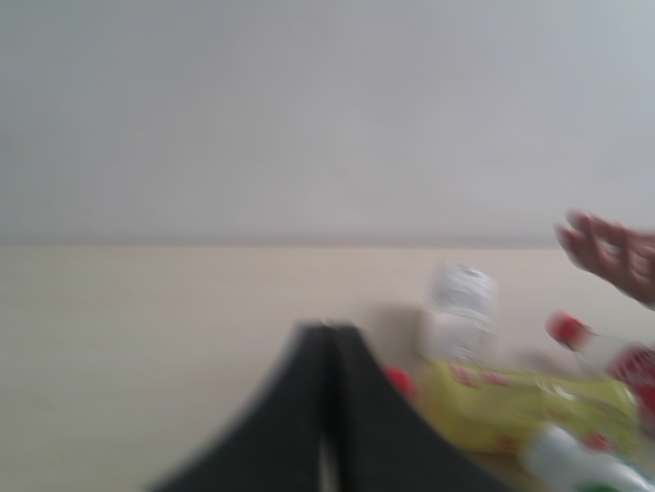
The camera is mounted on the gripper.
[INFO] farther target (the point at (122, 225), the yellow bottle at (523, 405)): the point at (122, 225)
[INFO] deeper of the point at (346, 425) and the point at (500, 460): the point at (500, 460)
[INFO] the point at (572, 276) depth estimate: 77.1cm
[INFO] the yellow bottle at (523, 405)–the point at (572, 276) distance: 44.2cm
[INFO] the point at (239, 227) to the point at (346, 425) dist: 65.6cm
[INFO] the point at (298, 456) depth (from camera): 6.8cm
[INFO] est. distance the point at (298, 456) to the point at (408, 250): 71.6cm
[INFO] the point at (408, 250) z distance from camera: 77.3cm
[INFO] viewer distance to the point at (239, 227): 72.1cm
